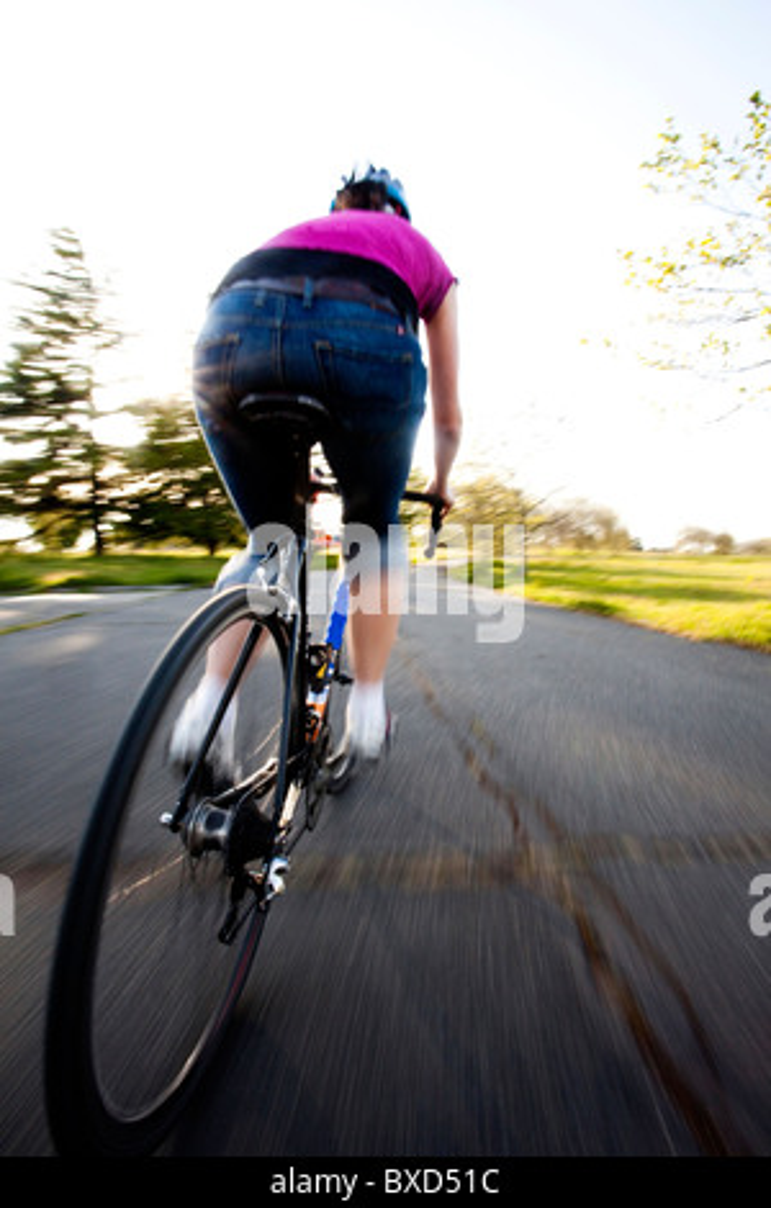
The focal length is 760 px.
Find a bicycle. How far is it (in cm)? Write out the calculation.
Location: (194, 844)
Edges: (86, 1152), (327, 412)
Apparent size = sqrt((327 - 86)^2 + (1152 - 412)^2) = 778 px
Actual size ≈ 115.7 cm
Depth = focal length * actual size / apparent size = 760 * 115.7 / 778 = 113.0 cm
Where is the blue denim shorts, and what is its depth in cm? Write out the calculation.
Location: (325, 371)
Edges: (209, 314), (407, 476)
Apparent size = sqrt((407 - 209)^2 + (476 - 314)^2) = 256 px
Actual size ≈ 42.6 cm
Depth = focal length * actual size / apparent size = 760 * 42.6 / 256 = 126.5 cm
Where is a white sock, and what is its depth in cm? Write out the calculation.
Location: (366, 718)
Edges: (366, 684), (368, 756)
Apparent size = sqrt((368 - 366)^2 + (756 - 684)^2) = 72 px
Actual size ≈ 16.6 cm
Depth = focal length * actual size / apparent size = 760 * 16.6 / 72 = 175.2 cm
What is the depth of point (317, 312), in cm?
121.7
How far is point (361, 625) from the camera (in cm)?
166.8
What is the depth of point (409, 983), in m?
1.200
